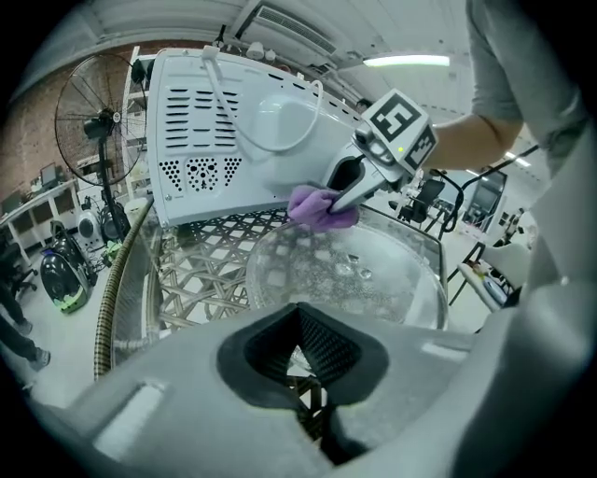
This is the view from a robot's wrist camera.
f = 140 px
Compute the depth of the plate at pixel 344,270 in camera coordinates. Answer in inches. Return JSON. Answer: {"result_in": 7.4}
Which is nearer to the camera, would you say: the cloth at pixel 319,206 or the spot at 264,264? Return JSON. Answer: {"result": "spot at 264,264"}
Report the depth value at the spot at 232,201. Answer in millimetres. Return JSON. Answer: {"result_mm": 212}
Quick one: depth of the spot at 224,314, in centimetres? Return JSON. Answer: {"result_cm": 11.4}
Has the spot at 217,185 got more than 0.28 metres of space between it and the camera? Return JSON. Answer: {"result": false}
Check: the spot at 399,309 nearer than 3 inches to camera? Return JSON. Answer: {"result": false}
